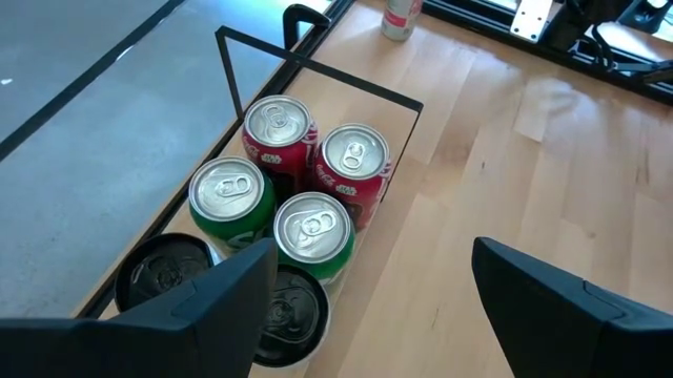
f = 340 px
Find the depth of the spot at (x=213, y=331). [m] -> 0.07 m
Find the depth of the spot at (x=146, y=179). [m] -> 1.35 m
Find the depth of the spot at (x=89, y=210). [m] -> 1.27 m
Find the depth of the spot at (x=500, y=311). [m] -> 0.09 m
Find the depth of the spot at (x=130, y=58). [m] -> 1.64 m
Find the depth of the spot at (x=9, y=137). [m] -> 1.38 m
